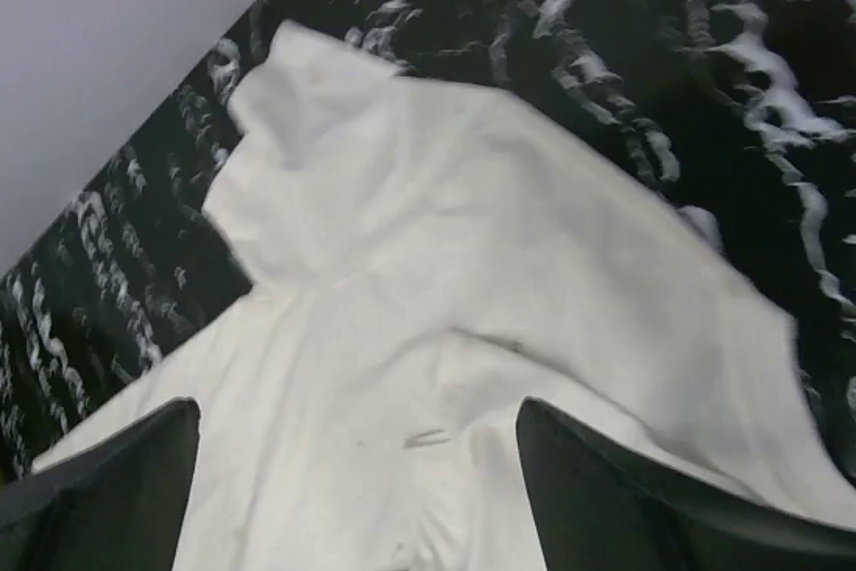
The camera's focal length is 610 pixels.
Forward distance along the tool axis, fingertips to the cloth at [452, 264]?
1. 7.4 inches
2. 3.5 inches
1. 7.4 inches
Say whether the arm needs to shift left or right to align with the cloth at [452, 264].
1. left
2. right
2. right
